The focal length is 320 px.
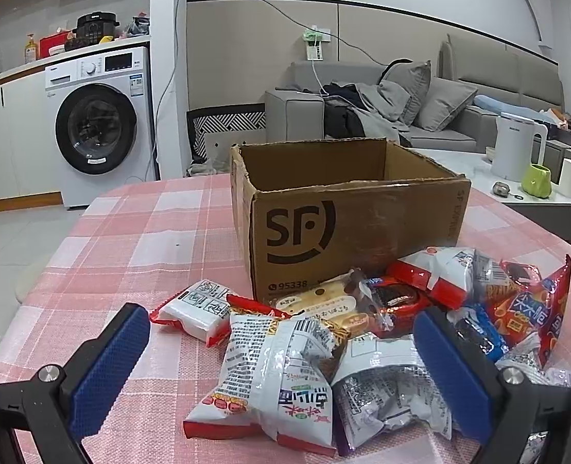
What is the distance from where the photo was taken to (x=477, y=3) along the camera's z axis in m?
2.011

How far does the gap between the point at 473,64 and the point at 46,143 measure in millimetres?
3328

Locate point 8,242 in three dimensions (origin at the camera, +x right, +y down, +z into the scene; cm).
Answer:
(-181.4, 10.2, 148.7)

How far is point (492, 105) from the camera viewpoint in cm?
190.5

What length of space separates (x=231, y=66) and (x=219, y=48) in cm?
17.2

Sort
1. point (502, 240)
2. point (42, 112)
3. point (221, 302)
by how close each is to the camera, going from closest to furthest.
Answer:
point (221, 302)
point (502, 240)
point (42, 112)

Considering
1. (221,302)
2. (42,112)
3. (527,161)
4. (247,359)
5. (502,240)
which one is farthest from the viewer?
(42,112)

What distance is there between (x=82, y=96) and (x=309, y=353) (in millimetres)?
2001

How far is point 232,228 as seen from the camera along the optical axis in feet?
1.545

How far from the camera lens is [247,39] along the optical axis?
6.640 ft

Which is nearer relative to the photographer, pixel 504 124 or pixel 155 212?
pixel 155 212

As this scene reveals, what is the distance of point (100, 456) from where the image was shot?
0.154 metres

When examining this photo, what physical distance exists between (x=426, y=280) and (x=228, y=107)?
2298 millimetres

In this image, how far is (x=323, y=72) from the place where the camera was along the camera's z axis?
2.106 metres

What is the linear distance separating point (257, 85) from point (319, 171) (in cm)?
205.5

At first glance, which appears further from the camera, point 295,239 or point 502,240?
point 502,240

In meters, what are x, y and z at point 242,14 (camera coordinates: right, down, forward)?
(-0.313, -1.587, 1.908)

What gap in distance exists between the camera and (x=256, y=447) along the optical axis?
0.596 ft

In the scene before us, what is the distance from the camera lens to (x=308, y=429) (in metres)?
0.167

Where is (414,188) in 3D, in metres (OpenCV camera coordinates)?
(0.125, -0.041, 0.288)

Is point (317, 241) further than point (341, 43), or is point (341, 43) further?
point (341, 43)

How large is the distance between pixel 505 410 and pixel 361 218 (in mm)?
247

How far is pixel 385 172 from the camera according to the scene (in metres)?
0.468
